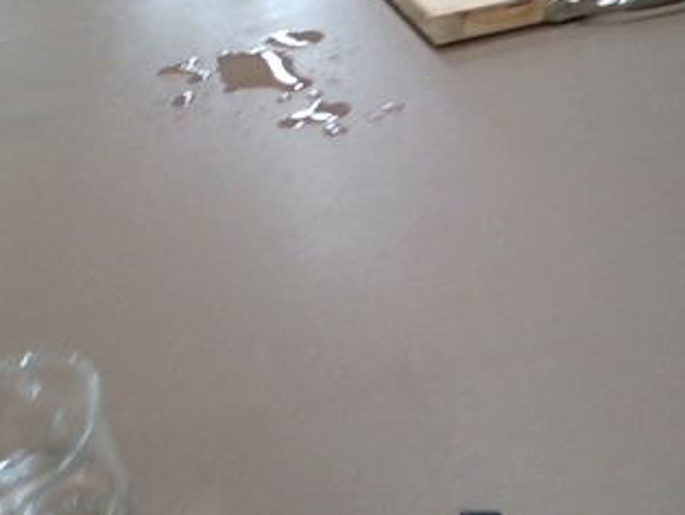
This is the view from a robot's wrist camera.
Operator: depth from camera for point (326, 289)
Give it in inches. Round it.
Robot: I'd say 11 in.
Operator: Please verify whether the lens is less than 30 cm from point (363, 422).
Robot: Yes.
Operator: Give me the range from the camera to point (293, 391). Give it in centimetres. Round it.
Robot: 25 cm.
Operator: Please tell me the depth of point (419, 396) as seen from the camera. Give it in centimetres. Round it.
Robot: Estimated at 24 cm.
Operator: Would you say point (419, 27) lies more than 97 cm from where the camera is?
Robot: No.
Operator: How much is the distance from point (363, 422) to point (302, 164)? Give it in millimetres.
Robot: Looks like 156 mm.
